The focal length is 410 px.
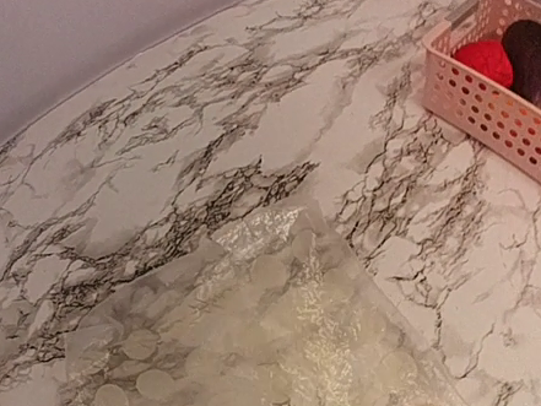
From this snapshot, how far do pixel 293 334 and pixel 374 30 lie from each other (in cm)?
41.3

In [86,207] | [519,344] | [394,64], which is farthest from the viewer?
[394,64]

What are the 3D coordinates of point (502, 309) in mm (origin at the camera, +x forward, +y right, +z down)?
(300, 194, 83)

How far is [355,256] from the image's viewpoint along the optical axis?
0.34 meters

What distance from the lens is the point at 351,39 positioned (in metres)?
0.51

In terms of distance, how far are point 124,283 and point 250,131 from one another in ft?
0.66

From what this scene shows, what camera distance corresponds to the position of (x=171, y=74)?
50.9 cm

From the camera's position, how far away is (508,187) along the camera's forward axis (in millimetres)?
364

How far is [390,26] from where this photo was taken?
52.0 centimetres

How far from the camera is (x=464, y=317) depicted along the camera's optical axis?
0.30 meters

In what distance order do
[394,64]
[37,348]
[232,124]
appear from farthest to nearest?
[394,64]
[232,124]
[37,348]

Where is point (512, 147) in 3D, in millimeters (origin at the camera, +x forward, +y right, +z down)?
(360, 237, -59)

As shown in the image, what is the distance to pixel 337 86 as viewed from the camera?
45.9 centimetres

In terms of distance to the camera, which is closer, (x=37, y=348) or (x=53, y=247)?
(x=37, y=348)

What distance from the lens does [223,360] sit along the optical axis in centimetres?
30.4

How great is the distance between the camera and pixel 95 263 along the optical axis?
367 mm

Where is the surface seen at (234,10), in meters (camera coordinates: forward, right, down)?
(0.579, -0.049, -0.291)

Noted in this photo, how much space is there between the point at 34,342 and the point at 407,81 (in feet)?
1.58

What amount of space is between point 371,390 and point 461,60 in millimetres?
340

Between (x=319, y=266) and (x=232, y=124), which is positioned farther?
(x=232, y=124)

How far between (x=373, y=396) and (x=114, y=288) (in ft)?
0.79

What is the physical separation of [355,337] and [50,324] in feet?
0.89
